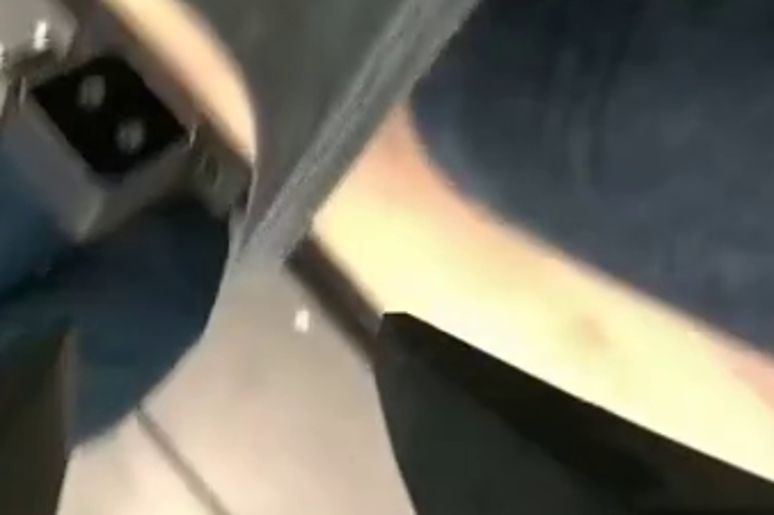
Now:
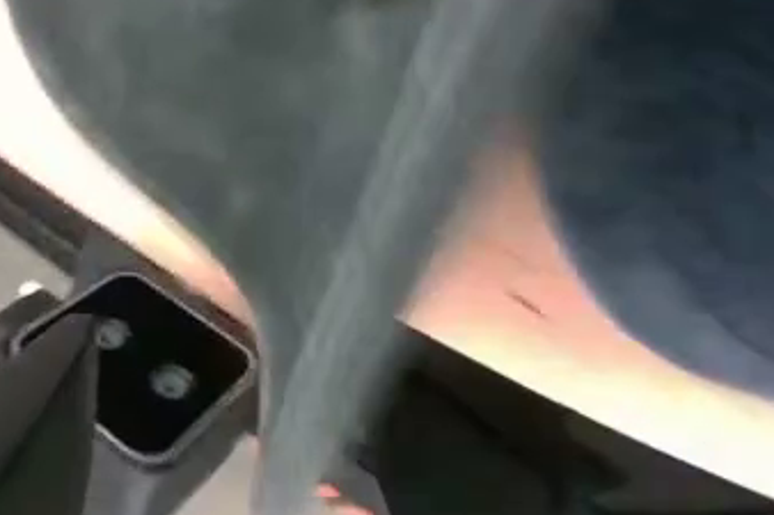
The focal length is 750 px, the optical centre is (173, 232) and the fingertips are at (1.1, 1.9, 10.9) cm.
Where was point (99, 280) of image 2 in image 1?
[95, 49]
